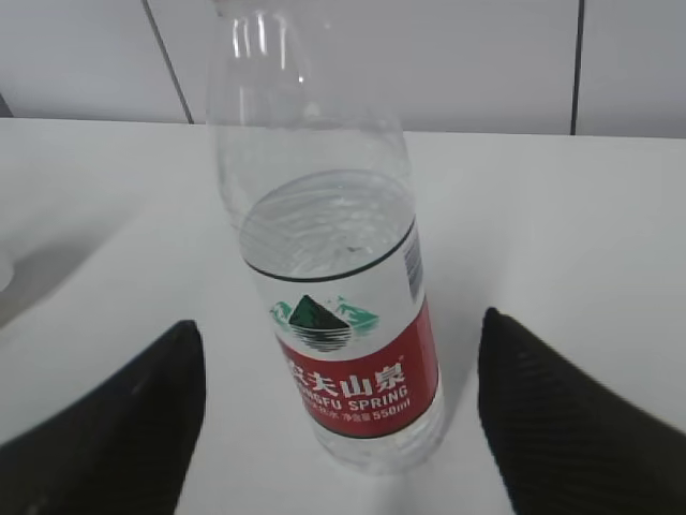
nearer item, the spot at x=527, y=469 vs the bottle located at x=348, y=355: The spot at x=527, y=469
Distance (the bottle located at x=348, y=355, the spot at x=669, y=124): 35.9 cm
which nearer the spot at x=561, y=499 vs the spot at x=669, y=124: The spot at x=561, y=499
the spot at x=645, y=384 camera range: 24.8 cm
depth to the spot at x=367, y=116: 51.3 cm
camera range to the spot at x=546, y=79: 42.1 cm
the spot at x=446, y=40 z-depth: 43.4 cm
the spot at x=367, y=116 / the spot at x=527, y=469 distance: 44.8 cm
